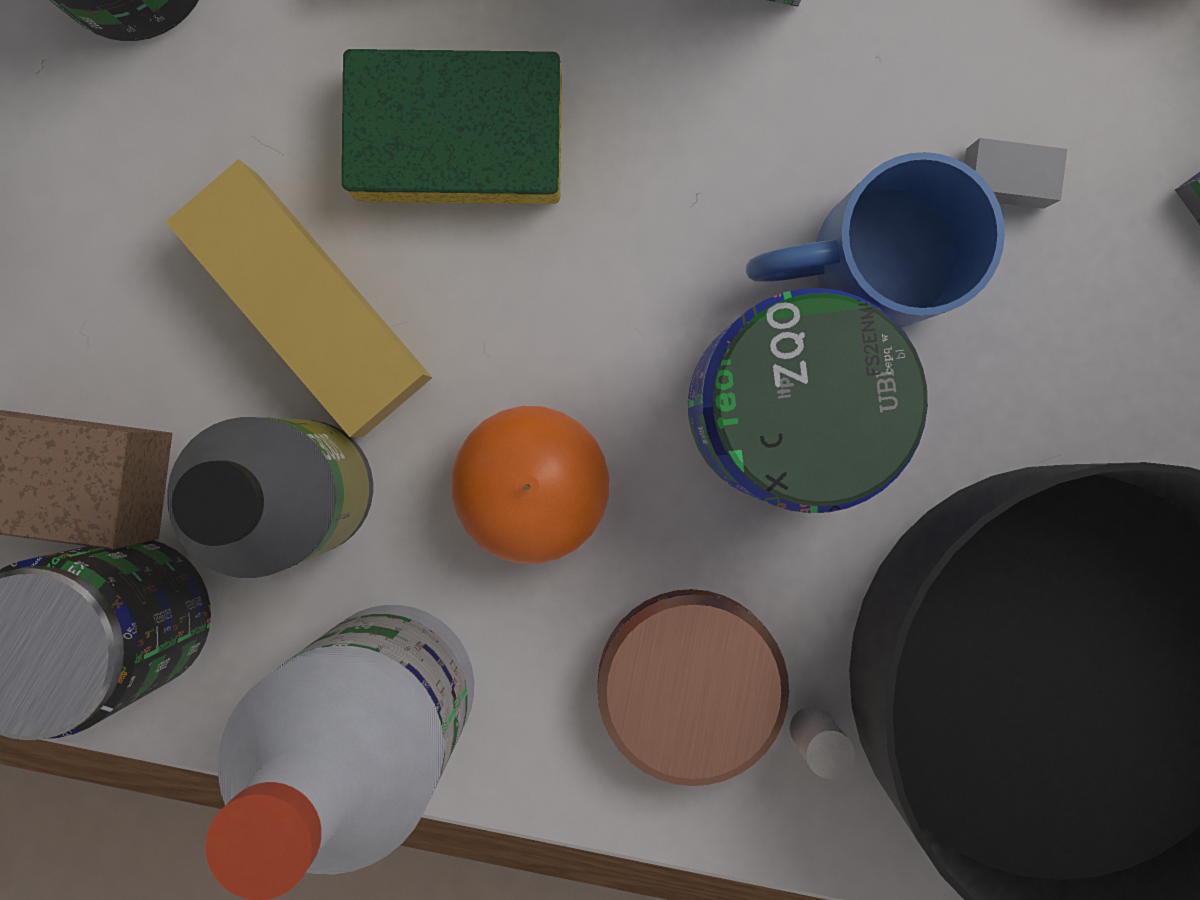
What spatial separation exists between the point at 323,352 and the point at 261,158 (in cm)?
10.7

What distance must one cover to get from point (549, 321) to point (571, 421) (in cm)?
6.4

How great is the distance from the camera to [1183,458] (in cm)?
77.0

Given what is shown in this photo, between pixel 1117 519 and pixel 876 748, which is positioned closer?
pixel 876 748

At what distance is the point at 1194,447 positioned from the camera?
2.528 feet

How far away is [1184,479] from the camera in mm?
679

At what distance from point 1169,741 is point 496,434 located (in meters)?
0.341

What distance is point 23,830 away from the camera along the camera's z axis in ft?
4.021

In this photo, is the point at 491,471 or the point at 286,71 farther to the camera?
the point at 286,71

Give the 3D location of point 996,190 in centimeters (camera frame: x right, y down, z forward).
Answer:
(17.6, -11.5, 74.1)

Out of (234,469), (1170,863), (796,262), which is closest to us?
(234,469)

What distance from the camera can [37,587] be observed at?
623 mm

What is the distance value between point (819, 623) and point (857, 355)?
0.181 meters

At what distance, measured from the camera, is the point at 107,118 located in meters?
0.770

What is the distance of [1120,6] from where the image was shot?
76.9cm

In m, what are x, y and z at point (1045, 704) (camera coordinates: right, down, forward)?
(0.205, 0.117, 0.767)

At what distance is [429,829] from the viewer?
54.83 inches
